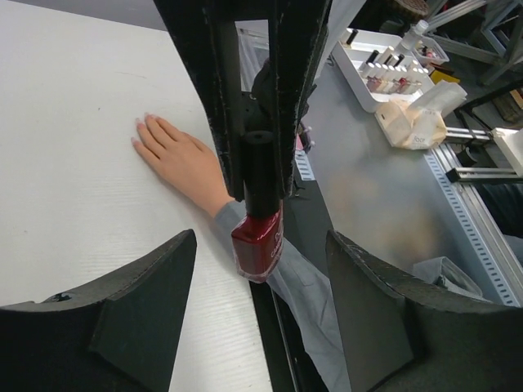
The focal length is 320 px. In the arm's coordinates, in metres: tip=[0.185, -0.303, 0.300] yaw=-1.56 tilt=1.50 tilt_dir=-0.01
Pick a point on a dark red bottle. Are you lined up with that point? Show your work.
Dark red bottle: pixel (259, 242)
Going straight down, the gripper lands at: (259, 237)
Offset right in the image ~ -0.004 m
Offset up in the image ~ -0.008 m
Image right, in the arm's axes = (cos(yaw), sin(yaw)) = (cos(-1.56), sin(-1.56)) = (0.011, -1.000)
Image up, in the arm's axes = (-sin(yaw), cos(yaw)) = (1.000, 0.011)
Move = offset right * image right + offset up * image up = -0.004 * (0.011, -1.000) + (-0.008) * (1.000, 0.011) = (-0.008, 0.004) m
Target = tip + move = (0.185, -0.303) + (-0.008, 0.004) = (0.177, -0.299) m
Distance to move = sqrt((-0.008)**2 + 0.004**2) = 0.009 m
Lined up (within 0.02 m)? 0.009 < 0.02, so yes
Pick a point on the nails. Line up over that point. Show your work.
Nails: pixel (139, 122)
Going straight down, the gripper lands at: (259, 237)
Offset right in the image ~ -0.104 m
Offset up in the image ~ 0.313 m
Image right, in the arm's axes = (cos(yaw), sin(yaw)) = (cos(-1.56), sin(-1.56)) = (0.011, -1.000)
Image up, in the arm's axes = (-sin(yaw), cos(yaw)) = (1.000, 0.011)
Move = offset right * image right + offset up * image up = -0.104 * (0.011, -1.000) + 0.313 * (1.000, 0.011) = (0.312, 0.107) m
Target = tip + move = (0.185, -0.303) + (0.312, 0.107) = (0.497, -0.196) m
Distance to move = sqrt(0.312**2 + 0.107**2) = 0.330 m
Already lined up (within 0.02 m)? 0.330 >= 0.02, so no
